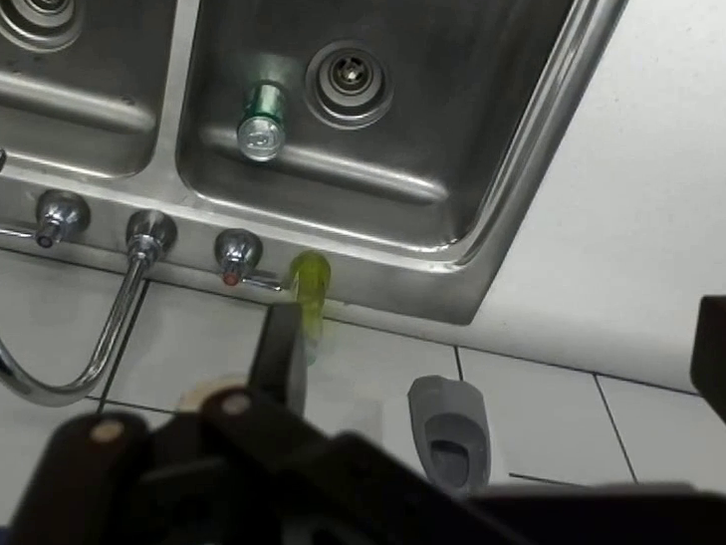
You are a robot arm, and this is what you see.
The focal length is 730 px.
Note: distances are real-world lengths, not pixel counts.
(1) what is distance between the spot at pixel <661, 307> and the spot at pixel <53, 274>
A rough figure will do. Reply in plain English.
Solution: Roughly 76 cm in a straight line.
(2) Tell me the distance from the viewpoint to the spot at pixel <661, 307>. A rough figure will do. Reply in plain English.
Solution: It's roughly 95 cm from the lens.
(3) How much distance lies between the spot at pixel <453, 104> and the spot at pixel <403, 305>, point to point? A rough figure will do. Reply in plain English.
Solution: I get 26 cm.
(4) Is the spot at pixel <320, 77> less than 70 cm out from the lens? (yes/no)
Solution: No.
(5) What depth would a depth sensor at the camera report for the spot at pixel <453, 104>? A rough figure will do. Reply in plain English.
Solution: 90 cm from the camera.
